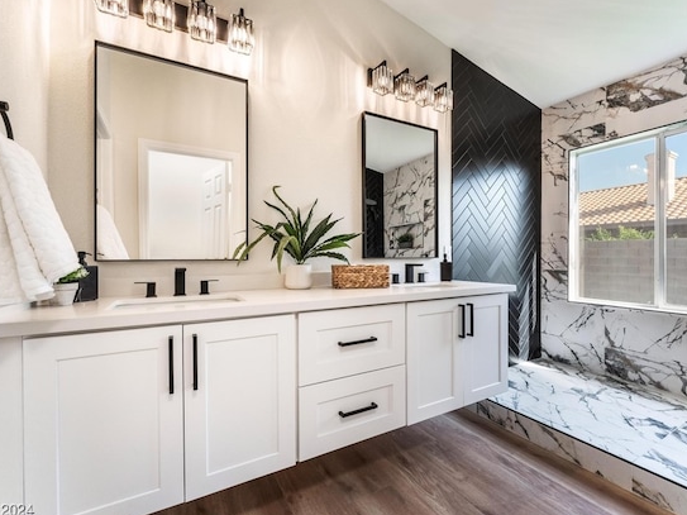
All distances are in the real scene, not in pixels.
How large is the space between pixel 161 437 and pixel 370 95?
2.06 meters

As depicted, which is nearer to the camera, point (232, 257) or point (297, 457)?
point (297, 457)

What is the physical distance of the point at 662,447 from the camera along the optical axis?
5.18ft

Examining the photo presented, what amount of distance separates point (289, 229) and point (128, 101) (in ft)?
2.87

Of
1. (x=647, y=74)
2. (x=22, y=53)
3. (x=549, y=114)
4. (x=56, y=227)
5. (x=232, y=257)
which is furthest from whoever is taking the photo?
(x=549, y=114)

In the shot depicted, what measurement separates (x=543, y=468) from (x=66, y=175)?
2.56 metres

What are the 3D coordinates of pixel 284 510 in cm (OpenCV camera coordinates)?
(-24, 106, 141)

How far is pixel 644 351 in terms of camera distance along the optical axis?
232 centimetres

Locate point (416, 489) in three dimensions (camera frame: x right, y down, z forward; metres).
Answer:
(0.34, 1.07, 1.51)

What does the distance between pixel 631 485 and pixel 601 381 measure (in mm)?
1202

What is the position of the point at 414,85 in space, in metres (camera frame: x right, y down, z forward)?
(0.49, -1.16, 2.19)

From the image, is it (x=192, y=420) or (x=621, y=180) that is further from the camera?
(x=621, y=180)

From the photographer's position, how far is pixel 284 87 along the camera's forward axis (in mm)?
1844

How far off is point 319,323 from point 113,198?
1025mm

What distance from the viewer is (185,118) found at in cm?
160

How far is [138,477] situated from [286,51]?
2003 mm

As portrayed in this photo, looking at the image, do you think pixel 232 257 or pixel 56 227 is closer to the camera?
pixel 56 227

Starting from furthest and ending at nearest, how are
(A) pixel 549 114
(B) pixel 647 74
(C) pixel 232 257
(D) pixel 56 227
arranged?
(A) pixel 549 114 → (B) pixel 647 74 → (C) pixel 232 257 → (D) pixel 56 227

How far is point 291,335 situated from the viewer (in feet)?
4.23

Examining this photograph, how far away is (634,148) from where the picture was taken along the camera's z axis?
2.44 m

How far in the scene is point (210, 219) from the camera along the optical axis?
1.65 meters

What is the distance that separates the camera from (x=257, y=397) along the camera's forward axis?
123 centimetres

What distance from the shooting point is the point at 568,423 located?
6.00 feet
